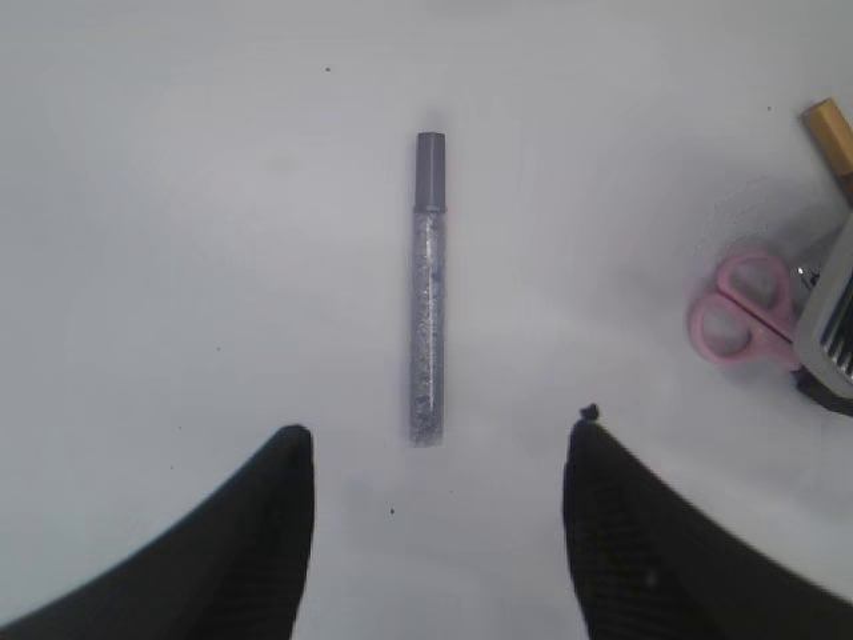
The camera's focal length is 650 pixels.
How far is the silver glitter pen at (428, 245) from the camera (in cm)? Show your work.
Real size ≈ 12.8 cm
Endpoints: (425, 446), (430, 132)
Apparent size = √((430 - 425)² + (446 - 132)²) = 314 px
Distance from the camera = focal length × real size / apparent size = 650 × 12.8 / 314 = 26.5 cm
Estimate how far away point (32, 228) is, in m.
0.262
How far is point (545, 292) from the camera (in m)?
0.281
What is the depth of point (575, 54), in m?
0.278
